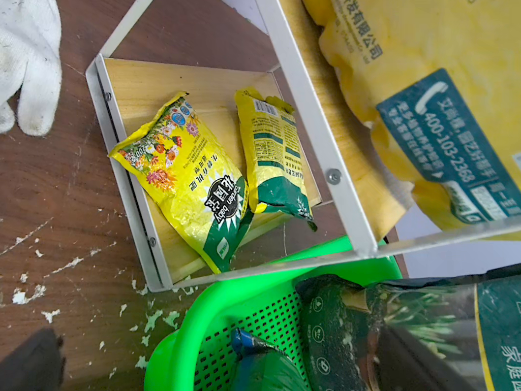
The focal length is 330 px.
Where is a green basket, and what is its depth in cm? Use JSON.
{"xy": [192, 365], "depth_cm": 18.9}
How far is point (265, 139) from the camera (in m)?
0.378
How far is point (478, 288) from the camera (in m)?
0.293
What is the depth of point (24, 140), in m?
0.264
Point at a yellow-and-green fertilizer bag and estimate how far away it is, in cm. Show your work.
Pixel: (172, 154)
Edges: (147, 123), (242, 238)
Span in pixels = sqrt((242 - 147)^2 + (238 - 123)^2) = 149 px
True span ≈ 13.7 cm
Distance from the camera = focal length * true span / span in pixels = 330 * 13.7 / 149 = 30.3 cm
